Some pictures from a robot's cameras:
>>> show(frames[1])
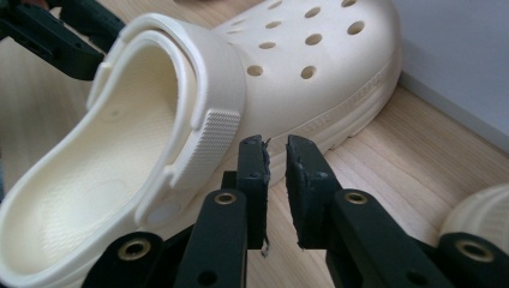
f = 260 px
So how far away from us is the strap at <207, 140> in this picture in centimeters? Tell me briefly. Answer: Close to 10.0cm.
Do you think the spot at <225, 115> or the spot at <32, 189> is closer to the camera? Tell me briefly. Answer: The spot at <225, 115> sits closer.
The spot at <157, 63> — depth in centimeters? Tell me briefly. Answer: Estimated at 13.6cm.
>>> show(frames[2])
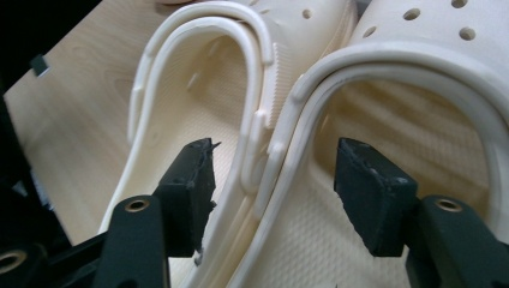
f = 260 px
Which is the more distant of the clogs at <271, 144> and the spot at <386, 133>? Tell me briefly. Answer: The spot at <386, 133>, it's more distant.
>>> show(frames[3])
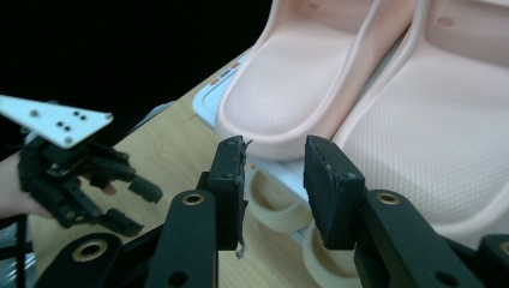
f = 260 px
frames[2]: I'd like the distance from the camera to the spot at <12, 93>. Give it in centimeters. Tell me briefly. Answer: Somewhere near 35.5cm.
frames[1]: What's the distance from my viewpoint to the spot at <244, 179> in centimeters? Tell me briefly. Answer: Somewhere near 7.5cm.
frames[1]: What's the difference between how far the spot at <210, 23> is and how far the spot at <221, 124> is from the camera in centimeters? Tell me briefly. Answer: 15.9cm, approximately.
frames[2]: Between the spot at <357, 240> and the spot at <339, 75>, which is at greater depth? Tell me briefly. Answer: It's the spot at <357, 240>.
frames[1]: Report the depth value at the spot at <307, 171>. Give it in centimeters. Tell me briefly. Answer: Approximately 7.8cm.
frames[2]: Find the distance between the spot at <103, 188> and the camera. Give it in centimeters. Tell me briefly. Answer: It's 23.0cm away.
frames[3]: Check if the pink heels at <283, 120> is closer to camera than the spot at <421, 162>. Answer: no
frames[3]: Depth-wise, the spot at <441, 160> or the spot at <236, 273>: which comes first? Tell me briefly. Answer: I'd say the spot at <441, 160>.
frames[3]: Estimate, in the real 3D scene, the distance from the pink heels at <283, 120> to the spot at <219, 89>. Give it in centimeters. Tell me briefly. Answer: Close to 8.5cm.
